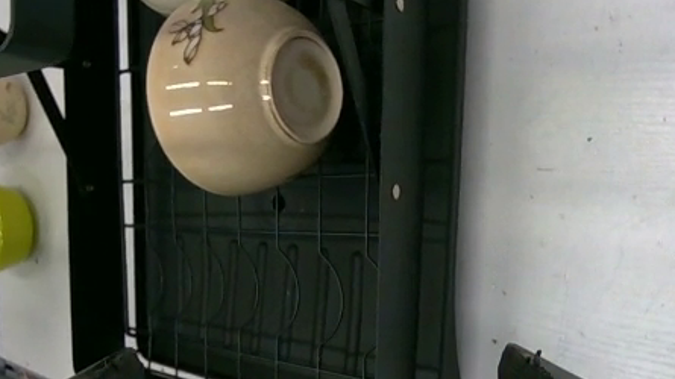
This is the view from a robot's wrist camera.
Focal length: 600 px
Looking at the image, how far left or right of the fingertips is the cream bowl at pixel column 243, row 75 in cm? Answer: Left: 4.1 centimetres.
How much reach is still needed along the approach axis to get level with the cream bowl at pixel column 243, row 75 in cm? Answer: 18.3 centimetres.
